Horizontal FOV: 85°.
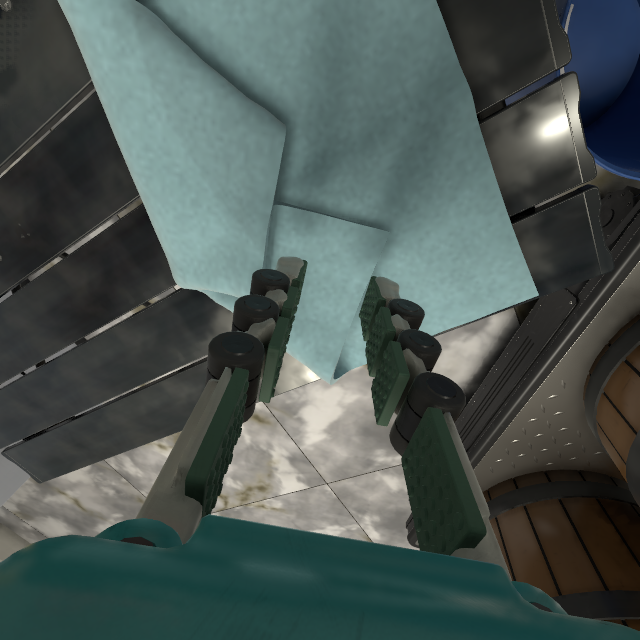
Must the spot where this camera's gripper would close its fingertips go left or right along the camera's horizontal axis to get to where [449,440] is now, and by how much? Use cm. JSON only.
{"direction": "right", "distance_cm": 2.5}

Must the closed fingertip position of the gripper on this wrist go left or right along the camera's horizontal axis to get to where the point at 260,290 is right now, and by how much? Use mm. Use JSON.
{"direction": "left", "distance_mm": 28}

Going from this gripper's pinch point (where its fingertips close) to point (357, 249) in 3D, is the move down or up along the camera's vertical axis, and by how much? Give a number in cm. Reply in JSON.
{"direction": "up", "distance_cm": 3.6}

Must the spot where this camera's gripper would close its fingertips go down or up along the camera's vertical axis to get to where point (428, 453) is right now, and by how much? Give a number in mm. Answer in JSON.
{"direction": "down", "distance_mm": 38}

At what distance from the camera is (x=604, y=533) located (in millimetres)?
536

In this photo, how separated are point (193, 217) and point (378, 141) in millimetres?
105

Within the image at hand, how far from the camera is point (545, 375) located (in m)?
0.55

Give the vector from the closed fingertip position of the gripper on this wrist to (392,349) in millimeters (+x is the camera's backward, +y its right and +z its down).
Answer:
(39, 17, 15)

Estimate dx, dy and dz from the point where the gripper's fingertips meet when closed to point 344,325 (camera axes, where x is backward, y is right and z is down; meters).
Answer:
(-0.067, 0.009, 0.009)

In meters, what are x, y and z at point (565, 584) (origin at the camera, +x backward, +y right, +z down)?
(-0.501, 0.354, 0.382)

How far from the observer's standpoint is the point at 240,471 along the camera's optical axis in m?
1.01

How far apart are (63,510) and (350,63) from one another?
163.1cm

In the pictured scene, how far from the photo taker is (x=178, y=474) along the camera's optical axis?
63 mm

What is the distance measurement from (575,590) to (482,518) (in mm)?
638

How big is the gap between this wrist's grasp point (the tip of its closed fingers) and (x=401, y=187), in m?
0.09

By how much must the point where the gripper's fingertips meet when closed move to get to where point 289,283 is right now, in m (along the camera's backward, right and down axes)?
(0.015, -0.018, -0.009)

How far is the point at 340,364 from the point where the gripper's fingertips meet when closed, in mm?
102

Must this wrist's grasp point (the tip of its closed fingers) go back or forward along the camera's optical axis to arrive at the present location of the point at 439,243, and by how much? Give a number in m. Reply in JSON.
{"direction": "forward", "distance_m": 0.052}

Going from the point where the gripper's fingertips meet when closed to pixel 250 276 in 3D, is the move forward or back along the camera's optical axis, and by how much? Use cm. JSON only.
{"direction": "forward", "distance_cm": 4.4}

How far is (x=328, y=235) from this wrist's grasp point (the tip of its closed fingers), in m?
0.07
